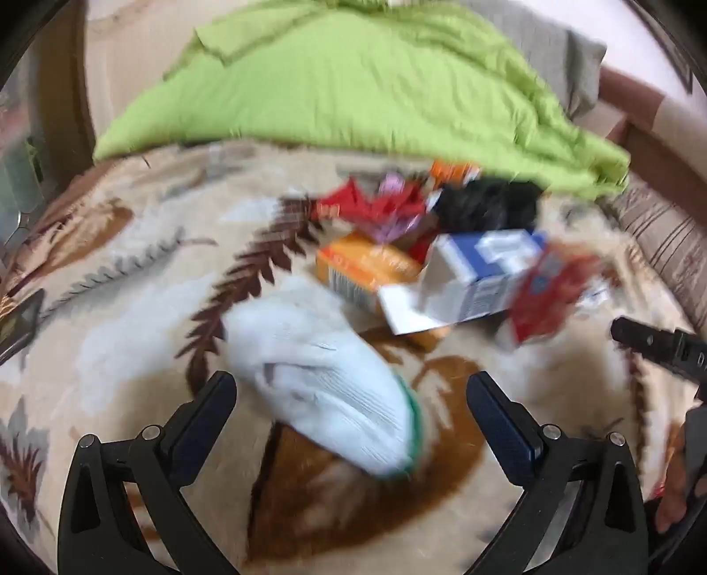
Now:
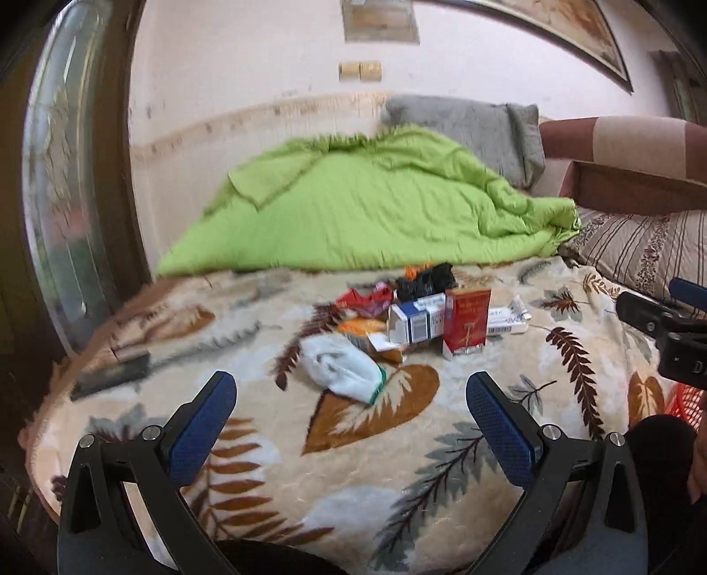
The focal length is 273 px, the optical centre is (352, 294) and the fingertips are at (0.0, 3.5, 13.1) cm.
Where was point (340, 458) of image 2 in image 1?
out of view
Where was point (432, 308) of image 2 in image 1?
[515, 263]
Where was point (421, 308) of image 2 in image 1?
[491, 257]
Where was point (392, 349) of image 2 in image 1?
[425, 331]
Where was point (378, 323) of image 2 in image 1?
[395, 258]
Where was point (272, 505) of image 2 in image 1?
out of view
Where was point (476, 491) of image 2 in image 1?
out of view
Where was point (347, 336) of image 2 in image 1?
[334, 279]
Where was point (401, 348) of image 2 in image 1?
[442, 331]
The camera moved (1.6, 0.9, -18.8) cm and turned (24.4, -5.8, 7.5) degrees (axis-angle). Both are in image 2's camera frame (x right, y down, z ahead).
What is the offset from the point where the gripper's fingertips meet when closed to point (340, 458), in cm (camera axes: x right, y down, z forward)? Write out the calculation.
In image 1: out of view, so can't triangulate
Depth: about 20.0 cm
Right of the camera: about -1.0 cm
Down from the camera: about 13.8 cm
Offset = (right, down, depth) - fingertips = (-1.0, 13.8, 20.0) - (0.0, 3.5, 13.1) = (-1.0, 10.3, 6.9) cm
Between the fingers? no
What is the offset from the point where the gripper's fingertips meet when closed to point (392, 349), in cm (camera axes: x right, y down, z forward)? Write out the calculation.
In image 1: (425, 331)
Lens distortion: small
With the camera's turn undone = (425, 331) rotated by (-24.4, 5.8, -7.5) degrees = (485, 454)
Parallax in y = 454 - 349 = 105 px
Pixels from centre = 454 - 294 = 160 px
Depth = (focal length * move down - pixels from centre * move ahead) / parallax = (273 * 0.9 - 160 * (-18.8)) / 105 = (245.7 - (-3008)) / 105 = 3253.7 / 105 = 31.0 cm
Right of the camera: about 4.7 cm
Down from the camera: about 6.3 cm
Offset = (right, down, depth) - fingertips = (4.7, 6.3, 31.0) - (0.0, 3.5, 13.1) = (4.7, 2.8, 17.9) cm
Between the fingers? no
